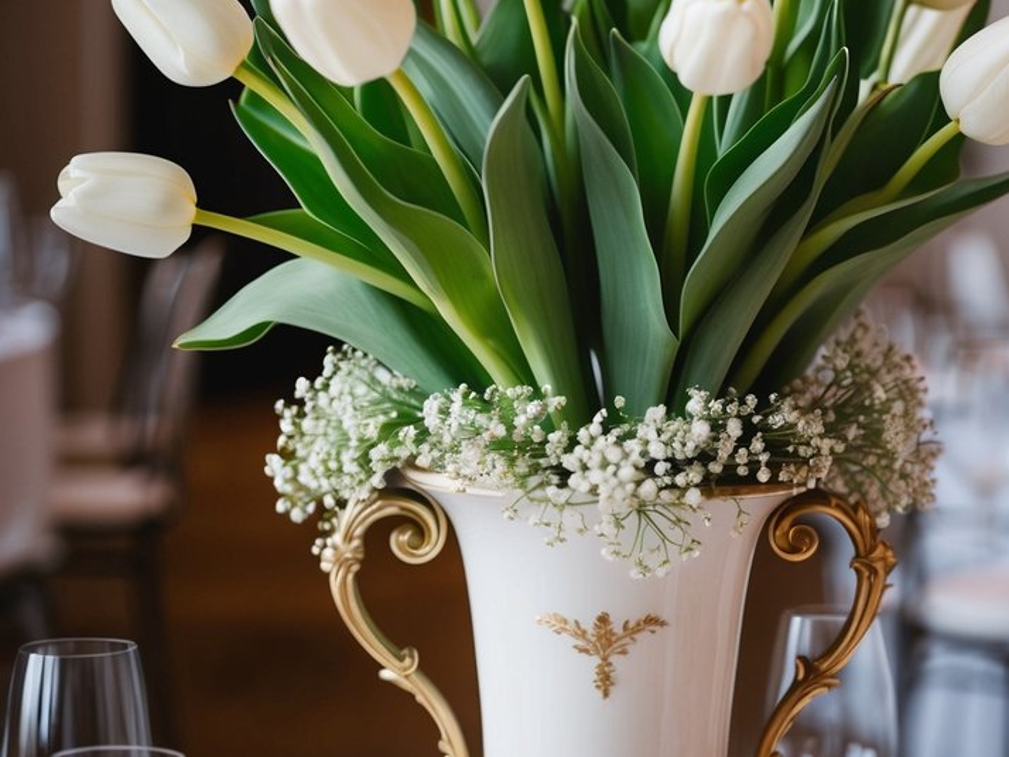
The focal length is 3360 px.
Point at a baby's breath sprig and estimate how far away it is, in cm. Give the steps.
Location: (615, 446)
Endpoints: (270, 456), (934, 441)
Apparent size = sqrt((934 - 270)**2 + (456 - 441)**2) = 664 px
Actual size ~ 27.4 cm
Depth = focal length * actual size / apparent size = 3360 * 27.4 / 664 = 138.7 cm
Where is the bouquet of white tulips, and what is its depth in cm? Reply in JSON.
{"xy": [589, 147], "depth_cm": 132.4}
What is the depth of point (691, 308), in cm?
135.0
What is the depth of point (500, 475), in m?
1.347
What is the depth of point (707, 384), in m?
1.370
